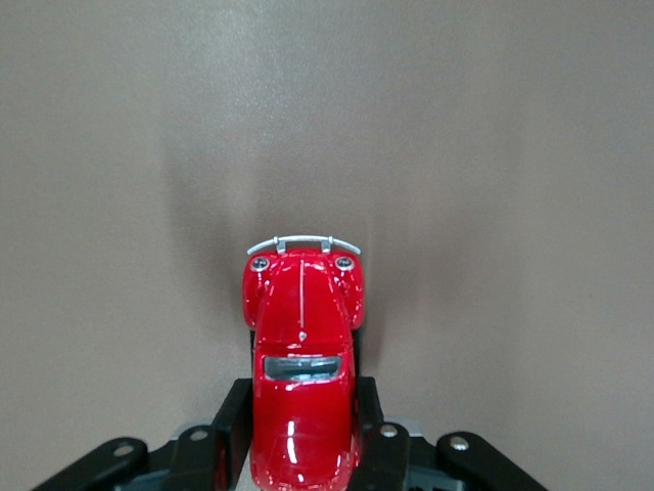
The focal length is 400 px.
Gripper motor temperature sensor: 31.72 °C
**Question:** How far away from the viewer does the surface at column 570, row 342 sit? Answer in a sentence.
**Answer:** I'd estimate 0.174 m.

**Question:** Find the distance between the surface at column 311, row 213 and the red beetle toy at pixel column 301, row 368. Answer in a sentence.
**Answer:** I'd say 0.061 m.

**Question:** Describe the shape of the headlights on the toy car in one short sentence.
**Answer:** The headlights are round.

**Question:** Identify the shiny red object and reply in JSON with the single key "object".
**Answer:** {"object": "toy car"}

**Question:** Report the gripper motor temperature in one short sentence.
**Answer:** The gripper motor temperature is 31.72 °C.

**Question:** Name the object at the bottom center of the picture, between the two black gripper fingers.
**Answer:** It is a toy car.

**Question:** Please report the distance between the lens and the surface at column 558, row 320. Tell me briefly.
**Answer:** 0.172 m, roughly.

**Question:** the depth at the red beetle toy at pixel column 301, row 368? Tell me briefly.
**Answer:** 0.132 m, roughly.

